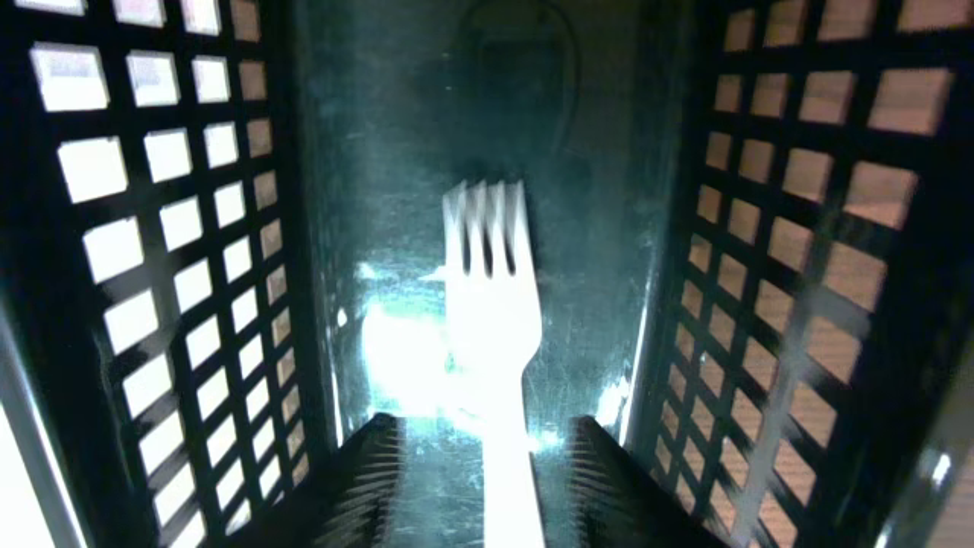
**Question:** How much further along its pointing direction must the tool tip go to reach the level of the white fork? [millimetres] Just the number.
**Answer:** 59

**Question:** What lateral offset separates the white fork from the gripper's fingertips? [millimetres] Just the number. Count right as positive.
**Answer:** +3

